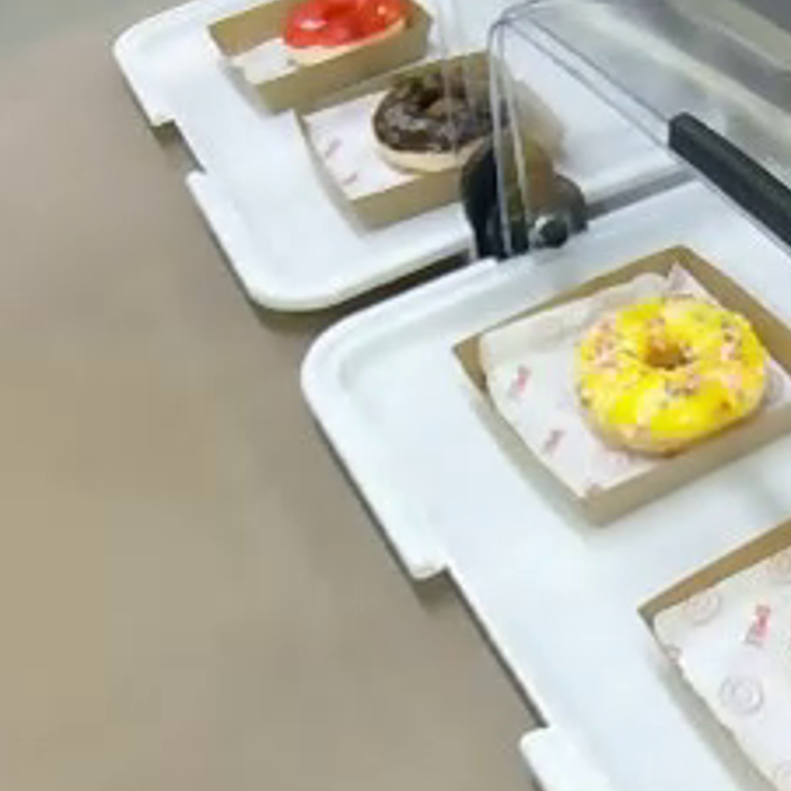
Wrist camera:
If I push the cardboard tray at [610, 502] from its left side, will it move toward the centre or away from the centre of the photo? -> away from the centre
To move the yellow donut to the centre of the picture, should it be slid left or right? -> left
